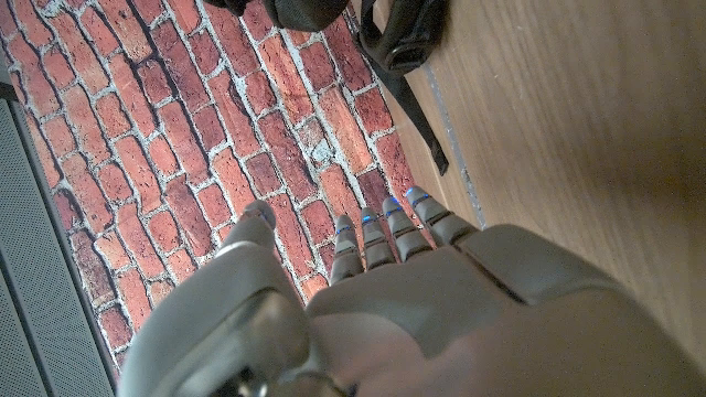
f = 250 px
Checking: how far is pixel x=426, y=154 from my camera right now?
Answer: 356 mm
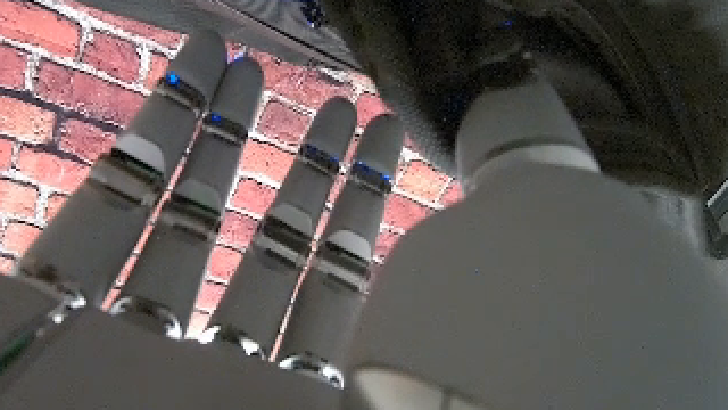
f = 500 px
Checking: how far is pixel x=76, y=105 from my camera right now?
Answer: 747 mm
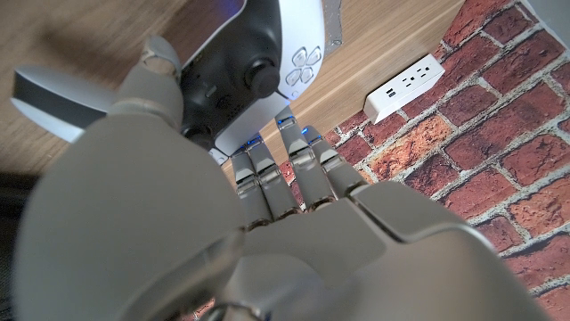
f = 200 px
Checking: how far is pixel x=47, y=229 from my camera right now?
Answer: 40 mm
